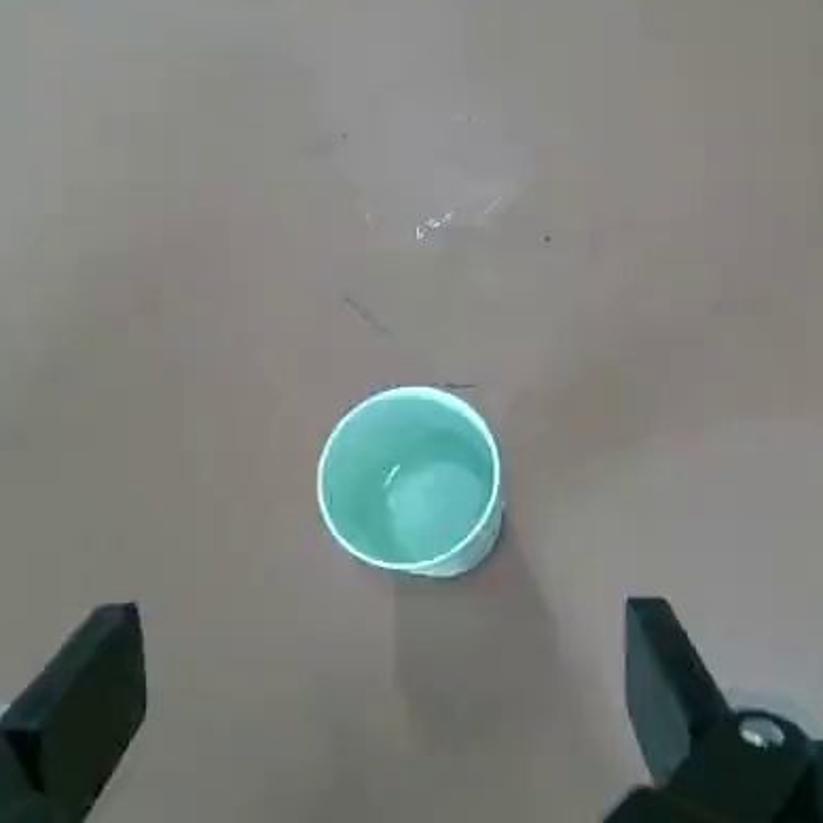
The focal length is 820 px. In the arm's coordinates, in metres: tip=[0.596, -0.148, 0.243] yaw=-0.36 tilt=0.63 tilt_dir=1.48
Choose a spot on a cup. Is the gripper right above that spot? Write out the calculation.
Cup: pixel (411, 477)
Going straight down, the gripper lands at: (521, 688)
Gap right in the image: about -0.050 m
Gap up in the image: about 0.099 m
Image right, in the arm's axes = (cos(yaw), sin(yaw)) = (cos(-0.36), sin(-0.36)) = (0.936, -0.352)
Image up, in the arm's axes = (-sin(yaw), cos(yaw)) = (0.352, 0.936)
Move = gap right * image right + gap up * image up = -0.050 * (0.936, -0.352) + 0.099 * (0.352, 0.936) = (-0.012, 0.110) m
Goal = tip + move = (0.596, -0.148) + (-0.012, 0.110) = (0.584, -0.038) m
Distance to move = sqrt((-0.012)^2 + 0.110^2) = 0.111 m
Lined up (within 0.02 m)? 0.111 >= 0.02, so no
